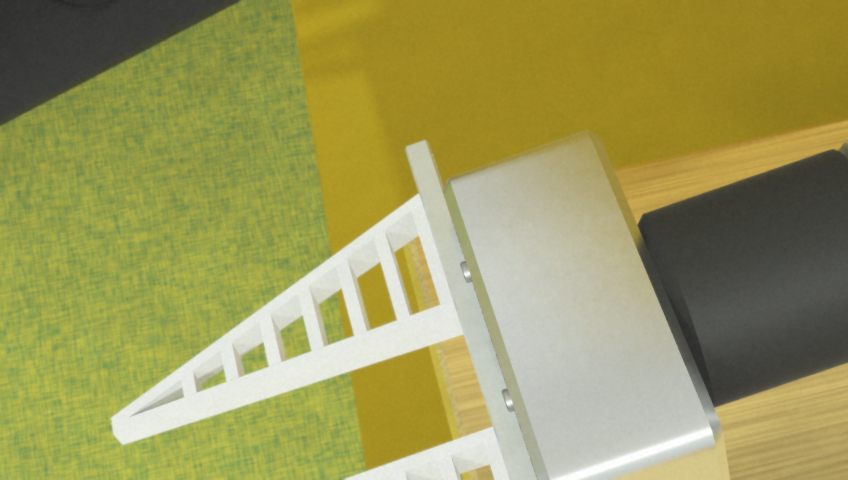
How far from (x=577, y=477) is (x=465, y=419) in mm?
144

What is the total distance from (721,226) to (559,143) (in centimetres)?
4.4

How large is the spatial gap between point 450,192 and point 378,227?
27 millimetres

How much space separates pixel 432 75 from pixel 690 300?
0.465 m

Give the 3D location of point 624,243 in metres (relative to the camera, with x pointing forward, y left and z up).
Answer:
(0.325, -0.043, -0.001)

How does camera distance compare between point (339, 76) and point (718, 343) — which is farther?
point (339, 76)

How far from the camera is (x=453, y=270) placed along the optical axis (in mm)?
351

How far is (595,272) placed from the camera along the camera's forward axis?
12.69 inches

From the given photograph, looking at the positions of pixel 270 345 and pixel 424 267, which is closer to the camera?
pixel 270 345

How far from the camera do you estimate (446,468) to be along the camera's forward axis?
1.065ft

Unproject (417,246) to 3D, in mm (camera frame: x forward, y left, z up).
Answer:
(467, 2, -2)

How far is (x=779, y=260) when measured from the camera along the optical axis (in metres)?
0.315

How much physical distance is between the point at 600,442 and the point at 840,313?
0.196 feet

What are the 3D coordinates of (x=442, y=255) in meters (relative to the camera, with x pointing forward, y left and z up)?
(0.354, -0.004, -0.004)

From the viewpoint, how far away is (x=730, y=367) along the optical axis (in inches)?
12.58

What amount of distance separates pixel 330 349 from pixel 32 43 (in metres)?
1.299

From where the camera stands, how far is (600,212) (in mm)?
331

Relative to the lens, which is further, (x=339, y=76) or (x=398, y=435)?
(x=398, y=435)

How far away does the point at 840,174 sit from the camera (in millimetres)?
322

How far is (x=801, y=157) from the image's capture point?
1.571 feet

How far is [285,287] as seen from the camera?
4.779ft

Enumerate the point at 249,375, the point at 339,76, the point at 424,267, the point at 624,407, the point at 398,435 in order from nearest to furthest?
the point at 624,407 < the point at 249,375 < the point at 424,267 < the point at 339,76 < the point at 398,435

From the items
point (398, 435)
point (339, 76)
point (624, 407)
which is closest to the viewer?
point (624, 407)
